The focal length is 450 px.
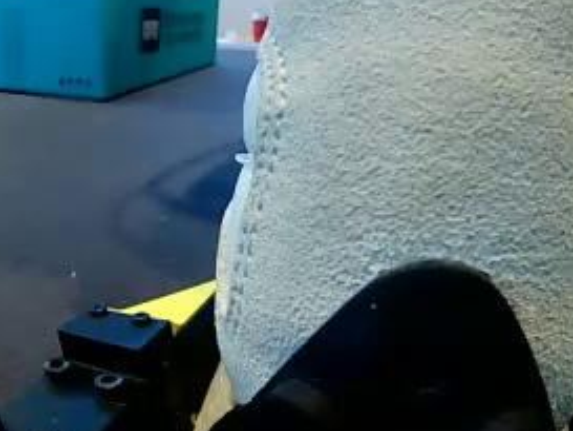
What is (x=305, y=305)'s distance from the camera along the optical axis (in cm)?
7.6

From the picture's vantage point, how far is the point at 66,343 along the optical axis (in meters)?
0.086

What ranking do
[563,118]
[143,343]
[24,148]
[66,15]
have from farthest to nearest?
[66,15], [24,148], [143,343], [563,118]

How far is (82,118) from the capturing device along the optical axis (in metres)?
0.384

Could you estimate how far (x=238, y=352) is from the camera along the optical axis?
86 mm

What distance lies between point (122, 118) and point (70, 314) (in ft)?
0.931

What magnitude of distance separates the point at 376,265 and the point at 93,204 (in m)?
0.198

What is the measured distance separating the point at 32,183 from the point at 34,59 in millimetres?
294

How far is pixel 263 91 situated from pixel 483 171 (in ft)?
0.137

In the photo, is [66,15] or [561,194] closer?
[561,194]

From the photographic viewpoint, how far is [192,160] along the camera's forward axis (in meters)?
0.300

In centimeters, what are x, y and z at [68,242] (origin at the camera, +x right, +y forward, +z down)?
(-10.2, 19.0, 1.7)

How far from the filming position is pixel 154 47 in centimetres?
53.0

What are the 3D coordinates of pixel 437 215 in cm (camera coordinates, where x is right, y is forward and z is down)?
(2.3, 6.7, 0.0)

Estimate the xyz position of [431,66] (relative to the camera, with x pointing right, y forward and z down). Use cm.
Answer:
(2.2, 6.4, -2.3)

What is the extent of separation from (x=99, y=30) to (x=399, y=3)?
0.442 m

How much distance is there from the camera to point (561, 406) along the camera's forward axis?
0.069 metres

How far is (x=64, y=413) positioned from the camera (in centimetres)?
6.7

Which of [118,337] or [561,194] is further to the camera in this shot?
[118,337]

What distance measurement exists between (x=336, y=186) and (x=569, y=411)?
0.064 metres

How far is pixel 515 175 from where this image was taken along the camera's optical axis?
63mm

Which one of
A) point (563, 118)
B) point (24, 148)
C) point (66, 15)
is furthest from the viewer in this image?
point (66, 15)

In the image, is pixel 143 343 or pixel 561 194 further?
pixel 143 343
